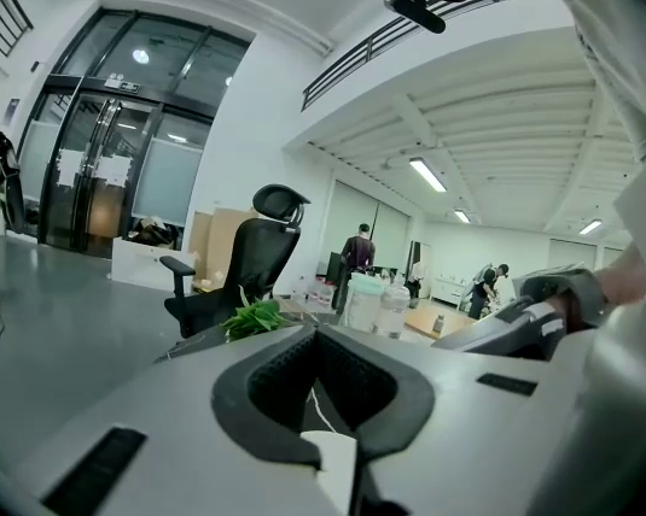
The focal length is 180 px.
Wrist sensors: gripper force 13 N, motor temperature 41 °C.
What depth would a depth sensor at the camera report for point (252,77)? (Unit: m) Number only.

2.13

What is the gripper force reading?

13 N

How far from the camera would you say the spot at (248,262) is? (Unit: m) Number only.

0.76

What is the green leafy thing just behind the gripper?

It is a plant.

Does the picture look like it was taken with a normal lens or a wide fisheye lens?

A wide fisheye lens

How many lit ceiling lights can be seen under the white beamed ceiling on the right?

There are three lit ceiling lights there.

